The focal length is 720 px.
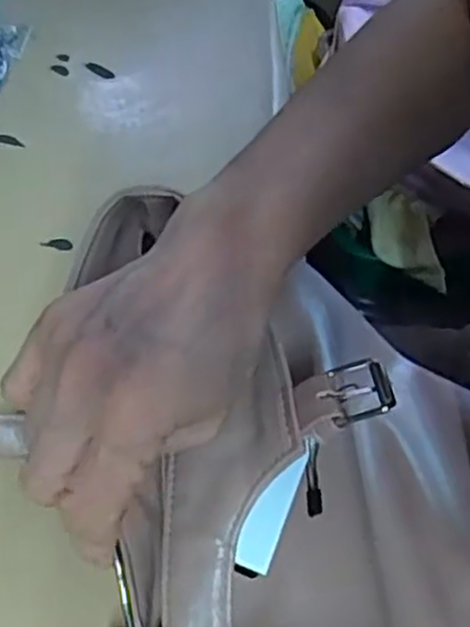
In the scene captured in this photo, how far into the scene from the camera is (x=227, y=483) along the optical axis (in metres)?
0.304

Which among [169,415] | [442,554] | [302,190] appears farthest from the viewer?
[442,554]

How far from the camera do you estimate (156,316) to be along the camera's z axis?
10.42 inches

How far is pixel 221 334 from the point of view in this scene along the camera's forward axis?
268mm

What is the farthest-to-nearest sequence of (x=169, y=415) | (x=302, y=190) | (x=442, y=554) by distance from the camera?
(x=442, y=554)
(x=302, y=190)
(x=169, y=415)

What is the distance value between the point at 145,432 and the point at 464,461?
209 millimetres

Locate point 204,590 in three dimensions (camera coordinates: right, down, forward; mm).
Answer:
(-12, 103, 293)

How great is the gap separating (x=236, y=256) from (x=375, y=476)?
6.70 inches

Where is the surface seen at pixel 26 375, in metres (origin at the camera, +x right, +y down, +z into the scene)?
(-0.082, 0.023, 0.285)

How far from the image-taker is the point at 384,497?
0.384 meters

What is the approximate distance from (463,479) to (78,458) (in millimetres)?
210

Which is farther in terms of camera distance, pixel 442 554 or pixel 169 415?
pixel 442 554

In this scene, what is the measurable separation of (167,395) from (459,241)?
0.378 meters

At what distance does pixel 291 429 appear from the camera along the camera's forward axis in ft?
0.988

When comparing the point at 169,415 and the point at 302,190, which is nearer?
the point at 169,415

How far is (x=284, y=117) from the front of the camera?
330 mm

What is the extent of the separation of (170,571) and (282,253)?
13.2cm

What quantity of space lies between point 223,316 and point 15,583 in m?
0.142

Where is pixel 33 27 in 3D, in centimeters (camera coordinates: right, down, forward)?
(-16.4, -23.3, 55.5)

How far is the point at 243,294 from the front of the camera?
27.8 centimetres

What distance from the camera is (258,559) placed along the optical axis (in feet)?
1.013

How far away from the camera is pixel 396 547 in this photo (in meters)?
0.364
